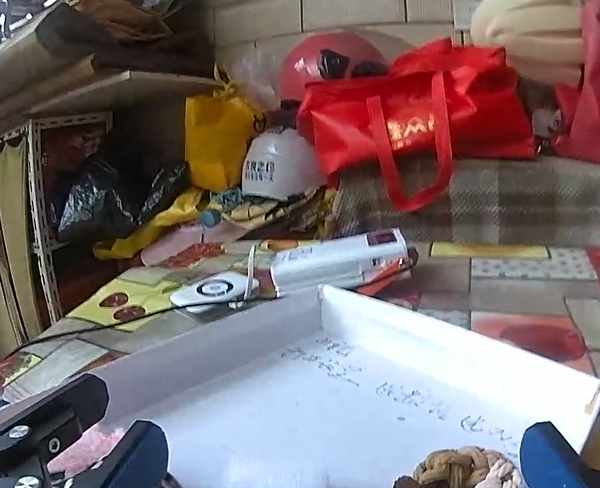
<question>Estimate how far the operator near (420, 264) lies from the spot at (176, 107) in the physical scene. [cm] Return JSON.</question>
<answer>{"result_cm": null}</answer>
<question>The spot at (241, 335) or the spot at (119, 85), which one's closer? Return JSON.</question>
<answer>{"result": "spot at (241, 335)"}</answer>
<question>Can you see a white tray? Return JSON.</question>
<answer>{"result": true}</answer>
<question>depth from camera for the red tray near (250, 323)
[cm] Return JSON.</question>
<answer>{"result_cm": null}</answer>
